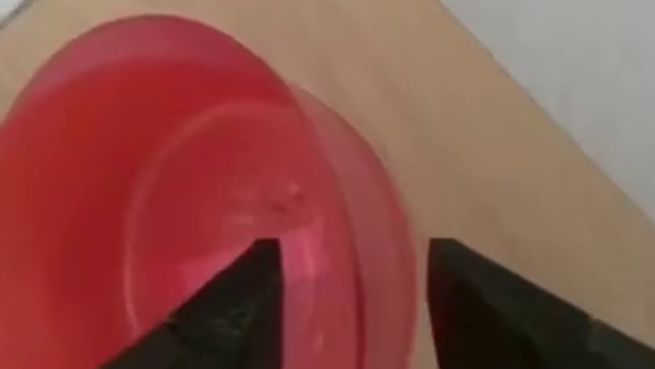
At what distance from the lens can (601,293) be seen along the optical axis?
0.210 meters

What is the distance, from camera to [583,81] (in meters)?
0.268

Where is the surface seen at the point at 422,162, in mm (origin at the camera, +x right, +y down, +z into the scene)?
(30, -7, 212)

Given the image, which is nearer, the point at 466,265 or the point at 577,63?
the point at 466,265

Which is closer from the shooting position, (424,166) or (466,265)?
(466,265)

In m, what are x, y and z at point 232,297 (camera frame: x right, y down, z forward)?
(-0.012, 0.014, 0.082)

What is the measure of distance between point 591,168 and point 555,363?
161 mm

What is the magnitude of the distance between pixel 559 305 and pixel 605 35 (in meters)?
0.220

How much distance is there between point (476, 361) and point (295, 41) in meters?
0.149

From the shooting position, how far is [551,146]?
21.4 centimetres

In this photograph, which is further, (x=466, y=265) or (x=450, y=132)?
(x=450, y=132)

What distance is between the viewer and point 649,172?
266 mm

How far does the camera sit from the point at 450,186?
211 millimetres

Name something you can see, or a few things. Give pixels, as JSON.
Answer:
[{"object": "magenta bowl", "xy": [248, 230]}]

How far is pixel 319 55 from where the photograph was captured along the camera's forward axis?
213mm

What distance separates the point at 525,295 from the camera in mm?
85

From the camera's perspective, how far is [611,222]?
21.2 centimetres

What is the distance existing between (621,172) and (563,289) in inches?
3.13
